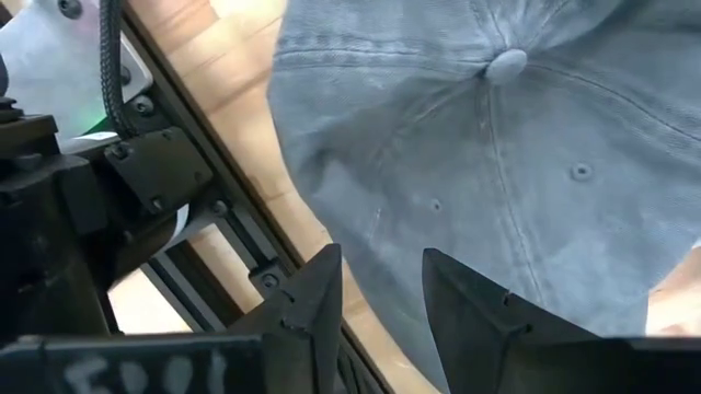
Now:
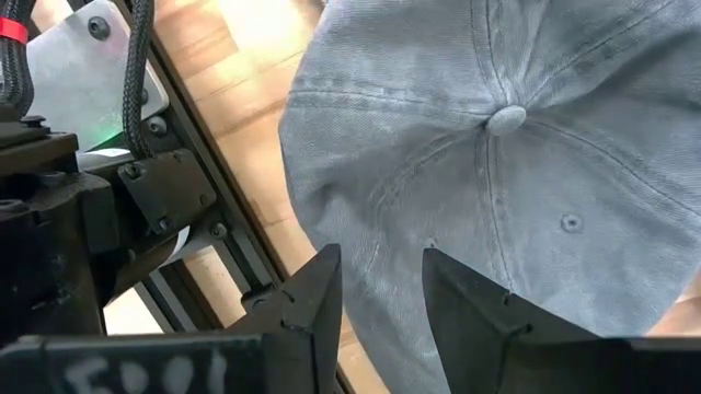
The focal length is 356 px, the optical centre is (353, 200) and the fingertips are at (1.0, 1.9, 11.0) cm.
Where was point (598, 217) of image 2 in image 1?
[609, 162]
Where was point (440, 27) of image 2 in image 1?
out of view
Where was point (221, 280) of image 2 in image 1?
[228, 258]
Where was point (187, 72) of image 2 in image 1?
[169, 47]
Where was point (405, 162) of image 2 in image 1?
[402, 120]
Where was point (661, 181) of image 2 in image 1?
[676, 116]
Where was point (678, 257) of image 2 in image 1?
[696, 197]
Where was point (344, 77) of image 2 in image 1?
[329, 32]
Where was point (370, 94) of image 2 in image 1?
[358, 49]
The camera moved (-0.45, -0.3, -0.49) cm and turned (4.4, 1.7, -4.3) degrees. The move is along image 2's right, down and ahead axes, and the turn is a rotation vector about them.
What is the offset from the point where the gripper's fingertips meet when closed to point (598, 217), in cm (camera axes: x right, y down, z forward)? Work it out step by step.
Same point in image 1: (609, 162)
Lens distortion: small
With the camera's turn undone = (609, 162) rotated by (-4.4, -1.7, 4.3) degrees = (594, 208)
Shift in y = 208 - 217 = -9 px, too small to triangulate
Estimated depth ≈ 14.3 cm
Right of the camera ≈ 10.0 cm
Down from the camera ≈ 0.7 cm
From the fingertips = (right, down, depth) - fingertips = (10.0, 0.7, 14.3) - (1.0, 1.9, 11.0) = (9.0, -1.2, 3.3) cm
If I closed now, would that point be between the fingertips? no
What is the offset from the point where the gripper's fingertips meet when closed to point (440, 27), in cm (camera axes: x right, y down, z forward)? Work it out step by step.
Same point in image 1: out of view, so can't triangulate
Estimated depth ≈ 11.9 cm
Right of the camera = (x - centre x) · depth / focal length = (440 - 353) · 11.9 / 356 = 2.9 cm
Down from the camera = (y - centre y) · depth / focal length = (27 - 200) · 11.9 / 356 = -5.8 cm
From the fingertips = (right, down, depth) - fingertips = (2.9, -5.8, 11.9) - (1.0, 1.9, 11.0) = (1.9, -7.7, 0.9) cm
If I closed now, would that point be between the fingertips? no
